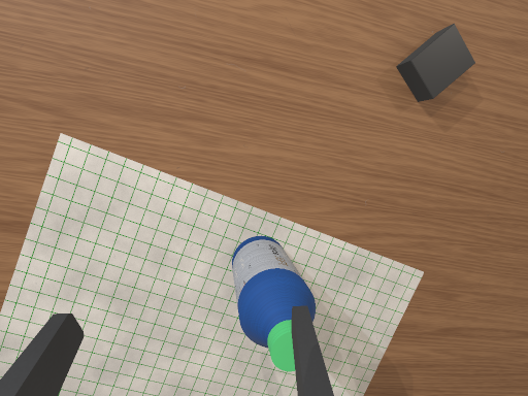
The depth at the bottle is 22.8 centimetres.
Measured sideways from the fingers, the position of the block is 22.1 centimetres to the right.
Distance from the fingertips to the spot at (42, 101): 28.3 centimetres.
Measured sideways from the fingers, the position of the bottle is 3.8 centimetres to the right.
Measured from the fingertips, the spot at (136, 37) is 28.1 centimetres away.
